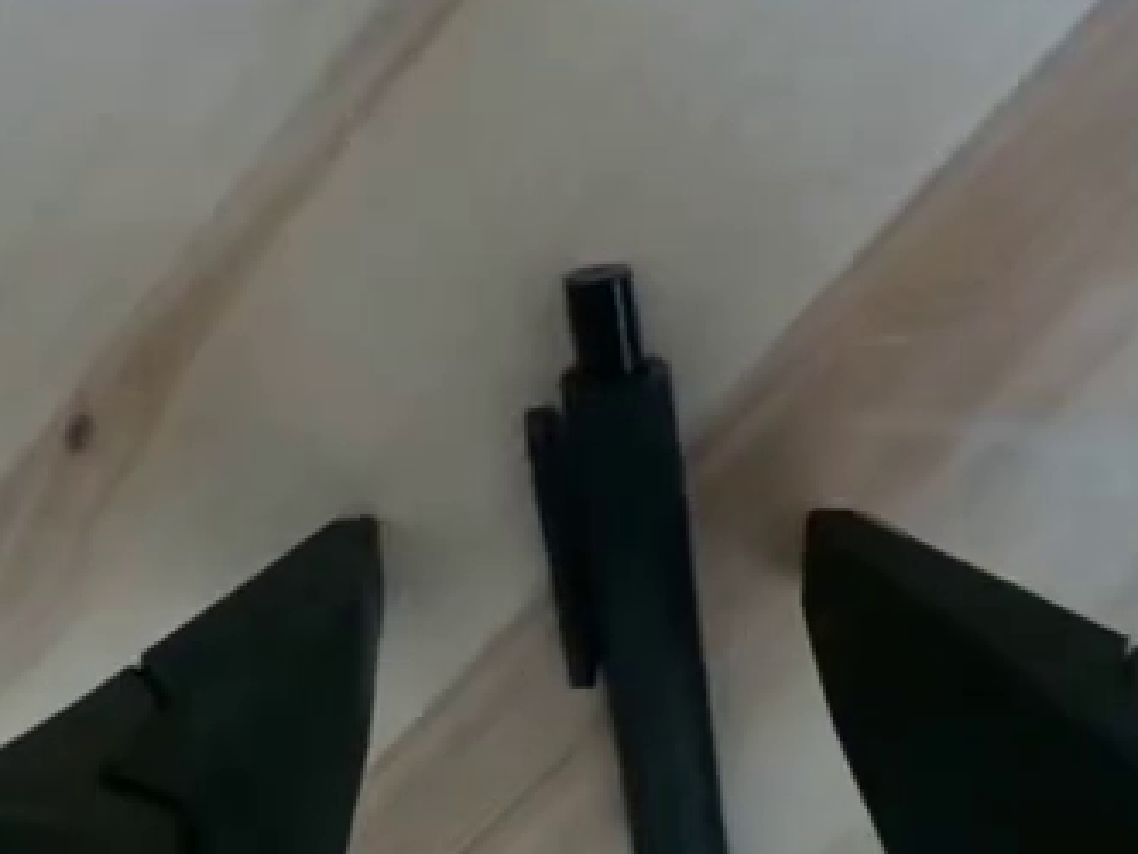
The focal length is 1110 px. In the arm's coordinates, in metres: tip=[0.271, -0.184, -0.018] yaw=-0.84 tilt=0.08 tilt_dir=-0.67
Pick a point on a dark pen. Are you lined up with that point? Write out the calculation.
Dark pen: pixel (625, 629)
Spot straight below the gripper: (580, 552)
Error right in the picture ~ 0.002 m
Error up in the picture ~ -0.002 m
Picture right, in the arm's axes = (cos(yaw), sin(yaw)) = (cos(-0.84), sin(-0.84)) = (0.667, -0.745)
Picture up, in the arm's axes = (-sin(yaw), cos(yaw)) = (0.745, 0.667)
Move = error right * picture right + error up * picture up = 0.002 * (0.667, -0.745) + (-0.002) * (0.745, 0.667) = (0.000, -0.003) m
Target = tip + move = (0.271, -0.184) + (0.000, -0.003) = (0.271, -0.187) m
Length of the move = sqrt(0.000**2 + (-0.003)**2) = 0.003 m
Lined up (within 0.02 m)? 0.003 < 0.02, so yes
